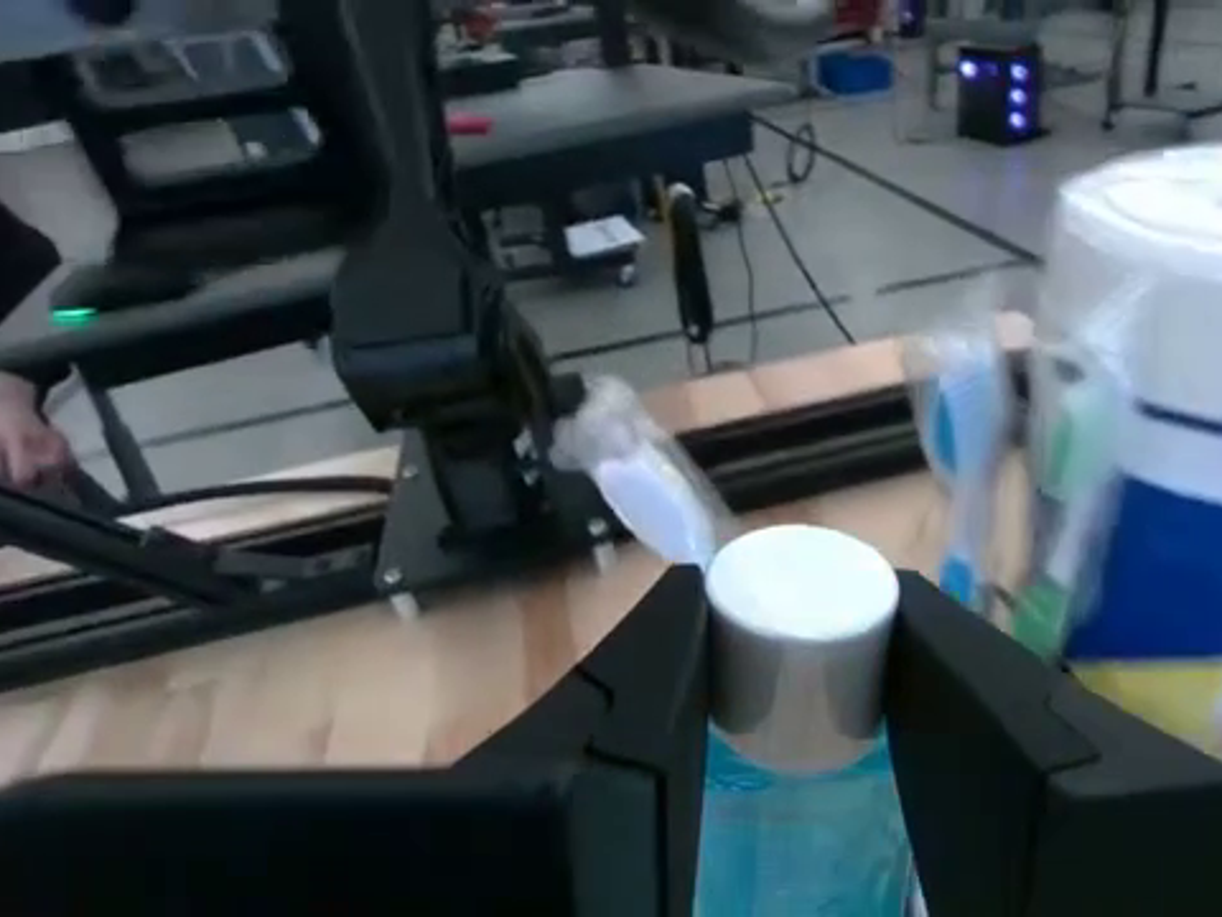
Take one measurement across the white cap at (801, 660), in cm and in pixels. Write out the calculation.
True size ≈ 2.8 cm
Opposite edges: (801, 526), (801, 773)
Size in pixels = 773 − 526 = 247 px
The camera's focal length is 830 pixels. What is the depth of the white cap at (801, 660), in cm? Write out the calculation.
Distance = focal length × true size / size in pixels = 830 × 2.8 / 247 = 9.4 cm
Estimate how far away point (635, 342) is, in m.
2.84
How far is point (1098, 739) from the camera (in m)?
0.06
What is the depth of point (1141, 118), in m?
4.42
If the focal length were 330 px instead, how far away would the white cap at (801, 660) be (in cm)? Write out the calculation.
Distance = focal length × true size / size in pixels = 330 × 2.8 / 247 = 3.7 cm
